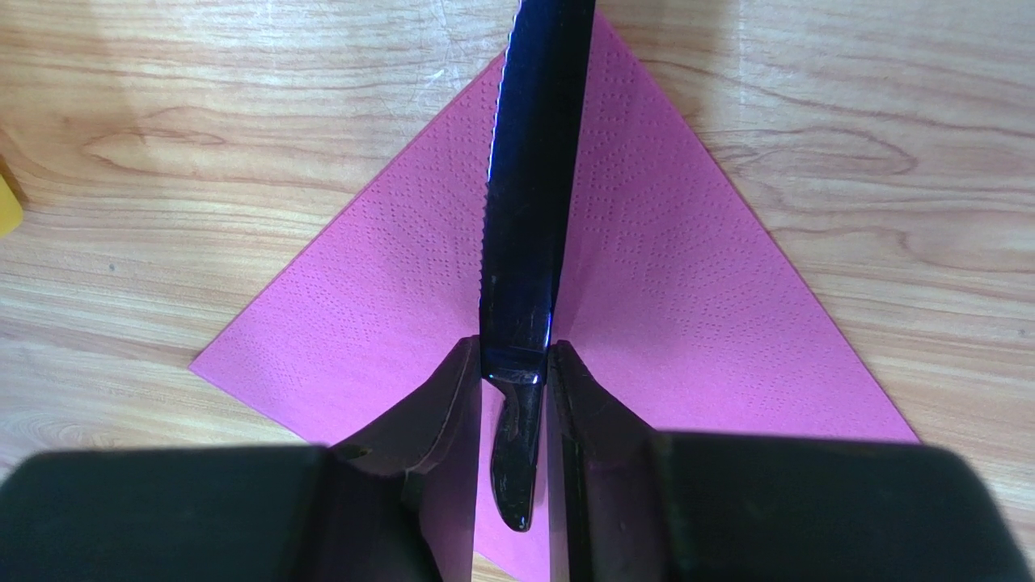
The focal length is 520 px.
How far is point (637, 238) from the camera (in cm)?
12.8
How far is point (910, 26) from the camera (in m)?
0.09
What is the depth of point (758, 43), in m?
0.10
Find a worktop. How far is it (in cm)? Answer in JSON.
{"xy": [183, 145], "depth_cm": 13.9}
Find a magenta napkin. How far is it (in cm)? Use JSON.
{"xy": [693, 303], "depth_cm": 13.8}
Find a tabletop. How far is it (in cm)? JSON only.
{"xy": [243, 109], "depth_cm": 12.8}
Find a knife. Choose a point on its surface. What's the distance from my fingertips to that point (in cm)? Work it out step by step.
Where the fingertips would meet: pixel (508, 349), depth: about 14.9 cm
Knife: pixel (534, 182), depth: about 11.4 cm
Forward = object depth - fingertip depth = 11.4 - 14.9 = -3.5 cm
Right of the fingertips: about 0.6 cm
Down from the fingertips: about -4.0 cm
Total distance = sqrt(forward^2 + right^2 + down^2) = sqrt((-3.5)^2 + 0.6^2 + (-4.0)^2) = 5.3 cm
